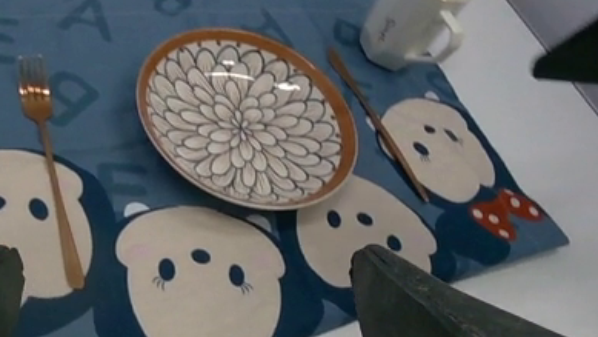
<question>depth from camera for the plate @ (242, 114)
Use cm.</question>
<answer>56.5cm</answer>
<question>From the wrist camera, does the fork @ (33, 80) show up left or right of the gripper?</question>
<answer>left</answer>
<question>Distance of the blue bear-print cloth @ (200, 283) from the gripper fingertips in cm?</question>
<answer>31.7cm</answer>
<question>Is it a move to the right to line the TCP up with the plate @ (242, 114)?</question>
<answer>yes</answer>
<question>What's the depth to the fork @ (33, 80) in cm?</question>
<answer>51.9cm</answer>
